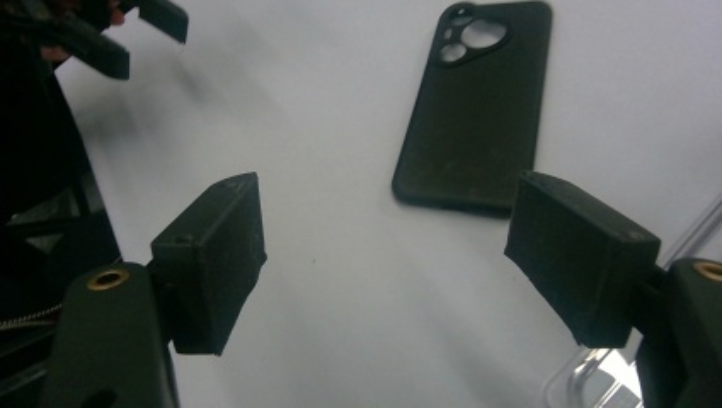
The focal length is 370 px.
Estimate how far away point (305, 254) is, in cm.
22.9
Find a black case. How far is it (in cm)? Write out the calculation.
Position in the image: (470, 143)
Edge pixels: (418, 93), (539, 113)
Size in the image = √((539 − 418)² + (113 − 93)²) = 123 px
Actual size ≈ 7.6 cm
Distance = focal length × actual size ÷ size in the image = 370 × 7.6 ÷ 123 = 22.9 cm
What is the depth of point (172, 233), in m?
0.072
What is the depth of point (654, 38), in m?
0.223
